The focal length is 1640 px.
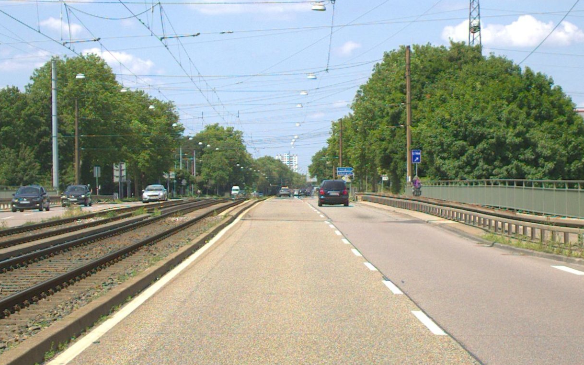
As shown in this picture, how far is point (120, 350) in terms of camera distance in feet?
46.6

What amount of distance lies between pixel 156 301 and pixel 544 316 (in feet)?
15.6

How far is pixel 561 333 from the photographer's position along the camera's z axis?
53.7 feet

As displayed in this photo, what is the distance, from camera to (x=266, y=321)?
17.3 meters

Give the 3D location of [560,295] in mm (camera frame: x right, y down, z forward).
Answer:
(3559, 1497, 21791)

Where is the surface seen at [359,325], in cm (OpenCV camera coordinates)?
(70, 147, 1702)

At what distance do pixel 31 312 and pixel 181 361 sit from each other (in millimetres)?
4521

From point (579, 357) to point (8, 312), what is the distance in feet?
20.5

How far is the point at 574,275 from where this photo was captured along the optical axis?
88.4 feet

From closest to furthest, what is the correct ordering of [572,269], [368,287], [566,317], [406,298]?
[566,317], [406,298], [368,287], [572,269]

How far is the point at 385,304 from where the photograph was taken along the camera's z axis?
19720mm

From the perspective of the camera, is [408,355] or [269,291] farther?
[269,291]

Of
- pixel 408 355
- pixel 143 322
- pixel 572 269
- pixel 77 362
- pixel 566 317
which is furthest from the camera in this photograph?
pixel 572 269

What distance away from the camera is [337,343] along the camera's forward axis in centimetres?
1508

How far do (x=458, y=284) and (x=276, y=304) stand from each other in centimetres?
540

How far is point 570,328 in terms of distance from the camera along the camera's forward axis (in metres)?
17.0

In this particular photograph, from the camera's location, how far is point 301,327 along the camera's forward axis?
1667 centimetres

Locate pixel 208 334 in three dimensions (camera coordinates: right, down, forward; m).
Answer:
(-0.81, 1.46, 15.81)

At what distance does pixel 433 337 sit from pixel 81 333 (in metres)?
3.38

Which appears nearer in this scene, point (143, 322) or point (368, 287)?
point (143, 322)

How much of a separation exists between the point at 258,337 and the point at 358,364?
2.37 meters

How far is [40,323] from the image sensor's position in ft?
51.1

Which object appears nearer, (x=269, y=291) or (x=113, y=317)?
(x=113, y=317)
